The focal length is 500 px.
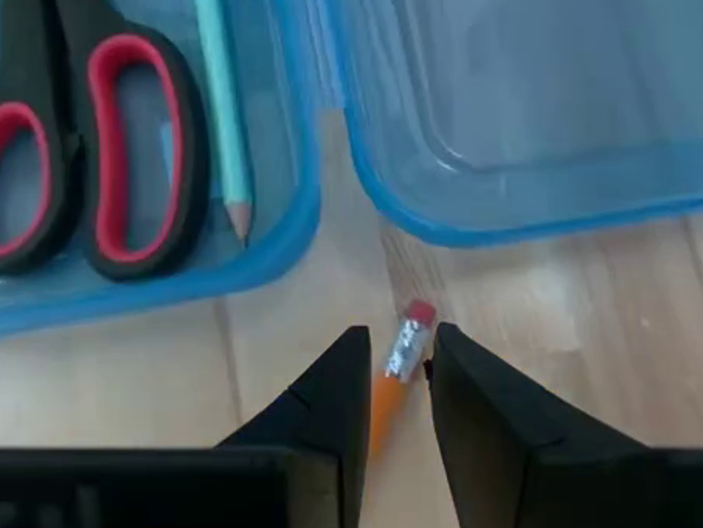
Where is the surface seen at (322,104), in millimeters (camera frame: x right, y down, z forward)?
(-8, -44, 140)

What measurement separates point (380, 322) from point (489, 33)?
88mm

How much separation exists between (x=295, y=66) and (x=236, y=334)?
7.6cm

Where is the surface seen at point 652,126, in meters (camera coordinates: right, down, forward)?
(0.081, -0.037, 0.133)

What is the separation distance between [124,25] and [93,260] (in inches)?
2.67

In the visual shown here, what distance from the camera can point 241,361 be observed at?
13.0 cm

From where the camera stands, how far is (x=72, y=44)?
14.0cm

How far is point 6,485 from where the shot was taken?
34mm

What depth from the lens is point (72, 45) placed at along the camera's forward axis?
14.0cm

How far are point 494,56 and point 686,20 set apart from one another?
0.05 metres

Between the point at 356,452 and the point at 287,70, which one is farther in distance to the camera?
the point at 287,70

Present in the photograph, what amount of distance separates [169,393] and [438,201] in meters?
0.09

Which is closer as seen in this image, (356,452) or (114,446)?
(356,452)

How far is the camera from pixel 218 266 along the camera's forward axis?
0.13 meters

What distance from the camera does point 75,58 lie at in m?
0.14

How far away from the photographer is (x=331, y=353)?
0.290ft

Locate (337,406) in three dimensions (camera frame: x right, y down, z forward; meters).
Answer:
(-0.002, 0.019, 0.068)

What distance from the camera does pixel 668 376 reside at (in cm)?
12.2

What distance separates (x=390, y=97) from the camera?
139mm

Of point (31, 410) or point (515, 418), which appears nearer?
point (515, 418)

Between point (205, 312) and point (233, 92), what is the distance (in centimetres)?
6.1
